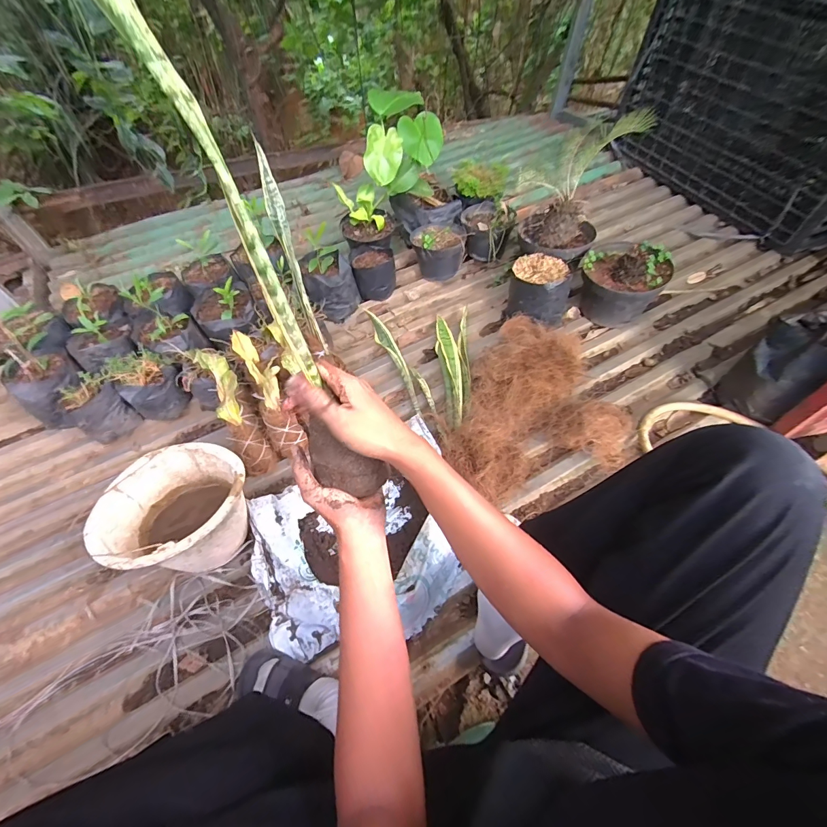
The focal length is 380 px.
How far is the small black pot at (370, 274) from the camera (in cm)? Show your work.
Edge pixels: (373, 247), (373, 301)
True size ≈ 16.2 cm
Size in pixels = 301 - 247 = 54 px
Distance = focal length · true size / size in pixels = 380 · 16.2 / 54 = 114.0 cm
